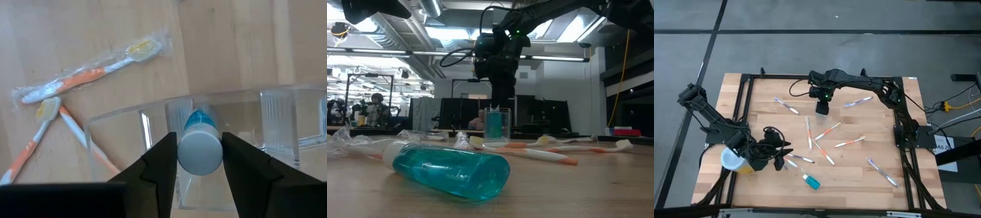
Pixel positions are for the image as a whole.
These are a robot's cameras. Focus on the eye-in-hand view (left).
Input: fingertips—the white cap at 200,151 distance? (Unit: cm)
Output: 2.0 cm
